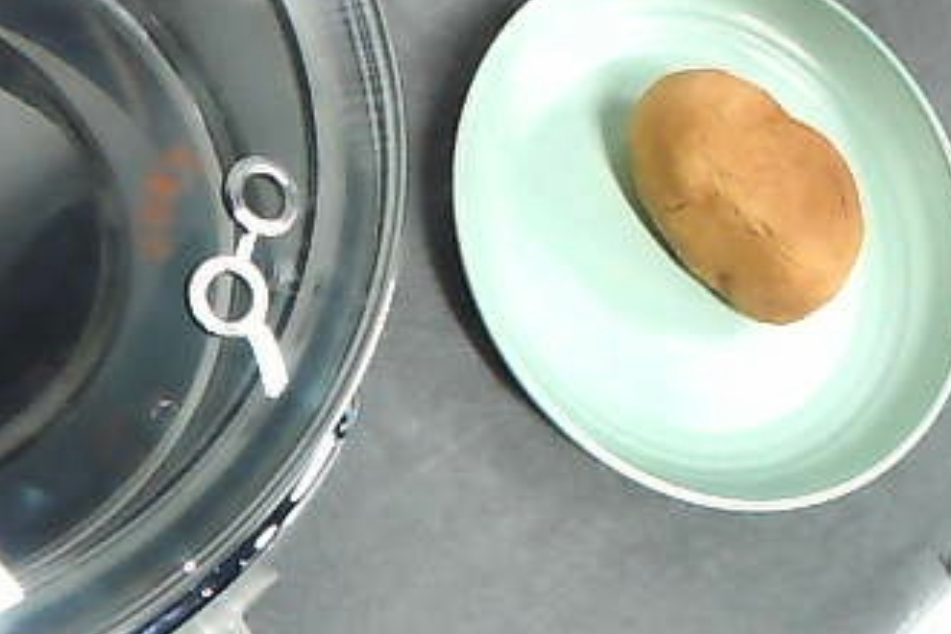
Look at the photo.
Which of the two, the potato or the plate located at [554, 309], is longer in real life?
the plate
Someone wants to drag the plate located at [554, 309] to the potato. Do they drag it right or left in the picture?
right
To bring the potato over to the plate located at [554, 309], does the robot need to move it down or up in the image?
down
